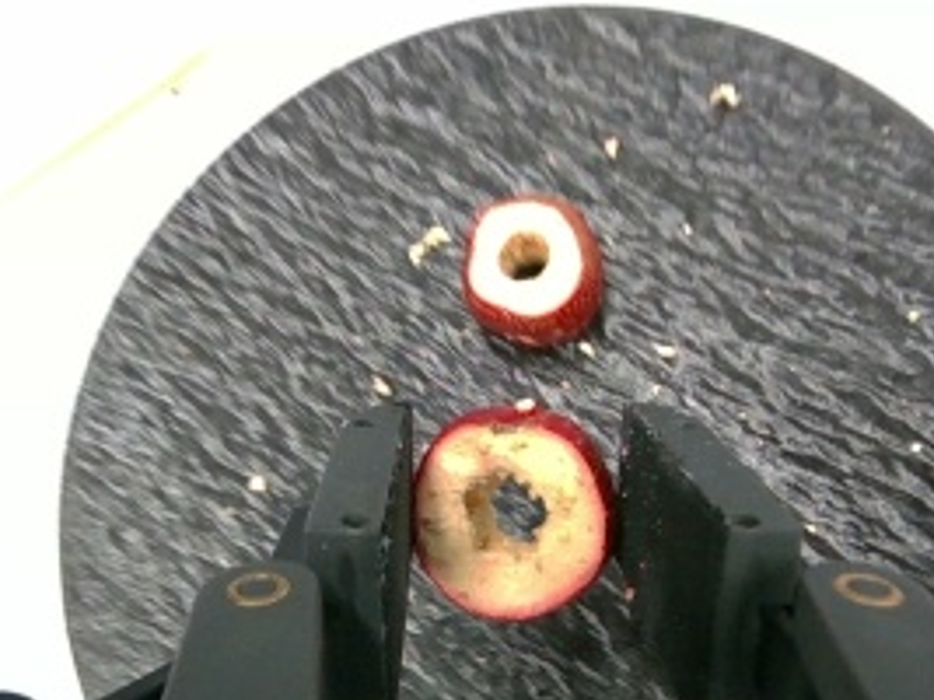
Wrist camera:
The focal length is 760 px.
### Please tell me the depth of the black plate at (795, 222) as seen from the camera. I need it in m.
0.152 meters

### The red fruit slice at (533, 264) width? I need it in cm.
2.8 centimeters

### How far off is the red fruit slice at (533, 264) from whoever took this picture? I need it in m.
0.161 meters

